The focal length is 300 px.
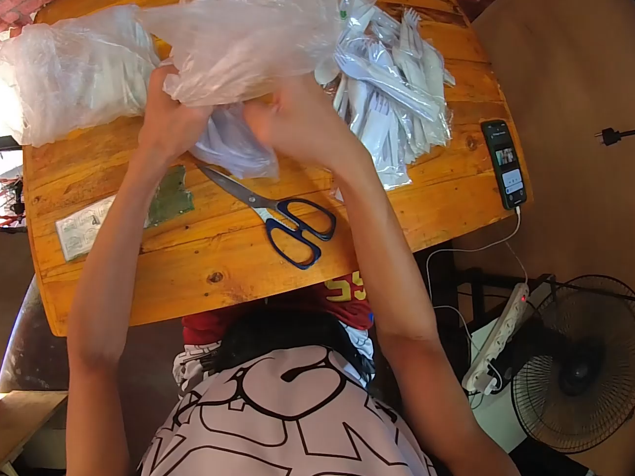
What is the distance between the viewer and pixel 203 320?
44.0cm

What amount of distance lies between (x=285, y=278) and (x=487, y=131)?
1.426 feet

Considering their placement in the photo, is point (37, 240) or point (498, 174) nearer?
point (37, 240)

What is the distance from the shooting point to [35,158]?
268 mm

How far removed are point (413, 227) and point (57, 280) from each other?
500 mm

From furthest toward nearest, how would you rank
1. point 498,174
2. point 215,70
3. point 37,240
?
point 498,174 > point 37,240 > point 215,70

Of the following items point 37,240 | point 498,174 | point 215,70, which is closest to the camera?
point 215,70

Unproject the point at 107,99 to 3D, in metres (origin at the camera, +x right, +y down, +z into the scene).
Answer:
(-0.252, -0.175, 0.278)

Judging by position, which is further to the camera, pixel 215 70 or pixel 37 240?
pixel 37 240

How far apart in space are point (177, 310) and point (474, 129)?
0.547m

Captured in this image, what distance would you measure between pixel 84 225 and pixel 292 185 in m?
0.267

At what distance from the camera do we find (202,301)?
339mm

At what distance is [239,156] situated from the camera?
11.85 inches

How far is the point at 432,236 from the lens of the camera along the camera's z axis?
16.71 inches

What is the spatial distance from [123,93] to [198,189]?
0.160m

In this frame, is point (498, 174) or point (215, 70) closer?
point (215, 70)

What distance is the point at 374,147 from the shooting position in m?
0.367

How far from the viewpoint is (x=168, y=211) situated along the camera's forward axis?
12.82 inches

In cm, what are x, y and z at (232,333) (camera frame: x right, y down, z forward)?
(-12.8, 15.1, 44.2)

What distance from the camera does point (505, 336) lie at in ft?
2.016

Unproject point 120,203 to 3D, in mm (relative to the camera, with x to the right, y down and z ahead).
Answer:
(-192, -35, 249)

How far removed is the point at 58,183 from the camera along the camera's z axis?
11.17 inches

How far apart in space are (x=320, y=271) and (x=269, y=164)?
148mm
